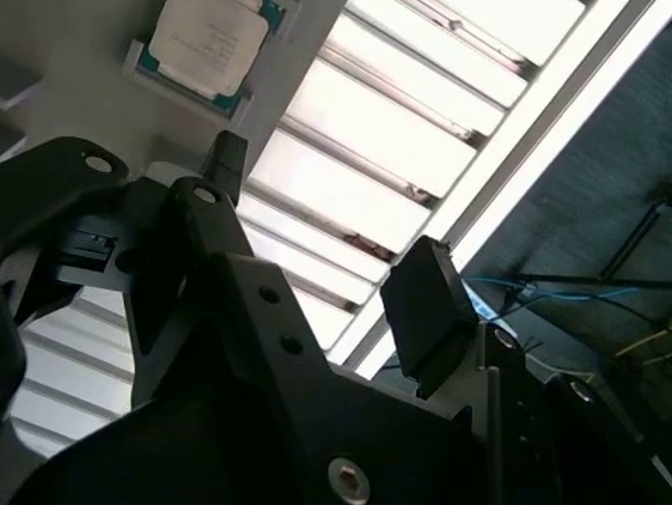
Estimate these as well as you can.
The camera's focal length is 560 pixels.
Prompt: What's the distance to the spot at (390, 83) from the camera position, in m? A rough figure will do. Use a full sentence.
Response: From where the picture was taken, the spot at (390, 83) is about 0.27 meters away.

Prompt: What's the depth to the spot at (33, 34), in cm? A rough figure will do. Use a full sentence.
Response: Measured from the camera, the spot at (33, 34) is 24 centimeters away.

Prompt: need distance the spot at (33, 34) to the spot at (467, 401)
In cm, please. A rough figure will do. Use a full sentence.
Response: The 3D distance between the spot at (33, 34) and the spot at (467, 401) comes to 25 centimeters.

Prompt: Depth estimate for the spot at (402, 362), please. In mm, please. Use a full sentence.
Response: Along the camera's viewing axis, the spot at (402, 362) is 132 millimeters out.

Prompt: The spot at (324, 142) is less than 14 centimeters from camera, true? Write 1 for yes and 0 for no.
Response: 0

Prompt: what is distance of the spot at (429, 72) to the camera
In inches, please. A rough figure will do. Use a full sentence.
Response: The depth of the spot at (429, 72) is 11 inches.

